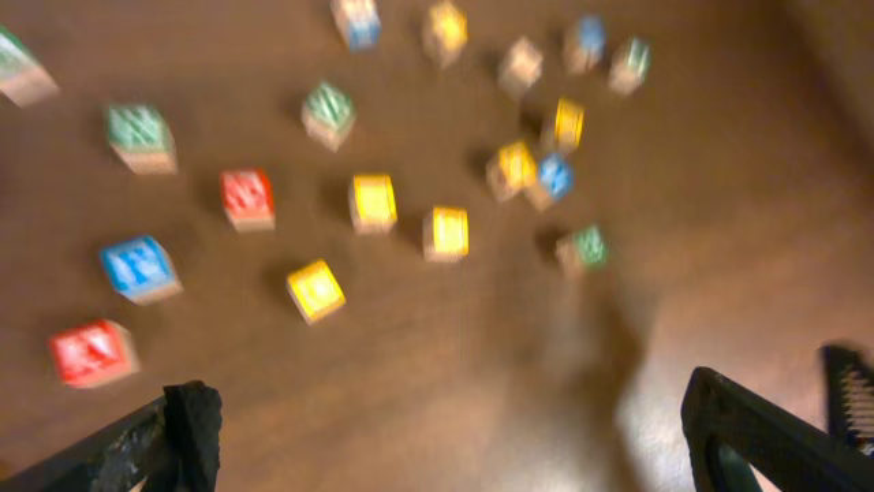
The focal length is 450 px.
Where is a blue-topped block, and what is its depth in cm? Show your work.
Location: (138, 265)
Endpoints: (129, 241), (148, 298)
Size in pixels = √((148 - 129)² + (298 - 241)²) = 60 px
Real size ≈ 4.0 cm
Distance from the camera = focal length × real size / size in pixels = 450 × 4.0 / 60 = 30.0 cm
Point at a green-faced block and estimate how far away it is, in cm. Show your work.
Location: (329, 103)
Endpoints: (314, 90), (347, 124)
Size in pixels = √((347 - 314)² + (124 - 90)²) = 47 px
Real size ≈ 3.9 cm
Distance from the camera = focal length × real size / size in pixels = 450 × 3.9 / 47 = 37.3 cm
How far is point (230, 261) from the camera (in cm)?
34.0
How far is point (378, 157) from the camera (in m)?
0.408
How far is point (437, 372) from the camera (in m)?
0.370
